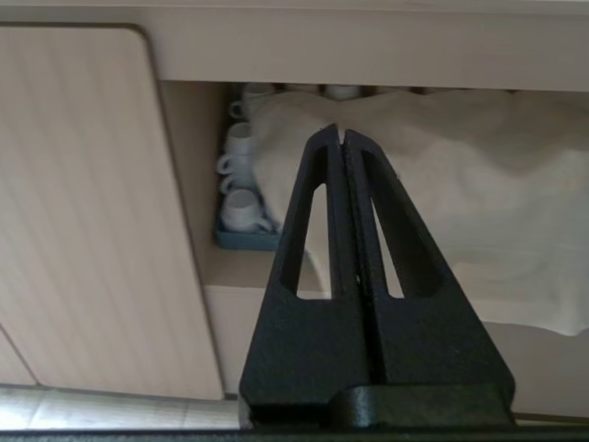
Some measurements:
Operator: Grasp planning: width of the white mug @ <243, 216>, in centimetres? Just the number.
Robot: 7.5
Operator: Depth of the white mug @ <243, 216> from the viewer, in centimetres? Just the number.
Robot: 88.9
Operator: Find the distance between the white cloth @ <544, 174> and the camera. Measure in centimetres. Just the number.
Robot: 77.5
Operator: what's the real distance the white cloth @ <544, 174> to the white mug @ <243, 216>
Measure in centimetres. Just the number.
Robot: 49.1
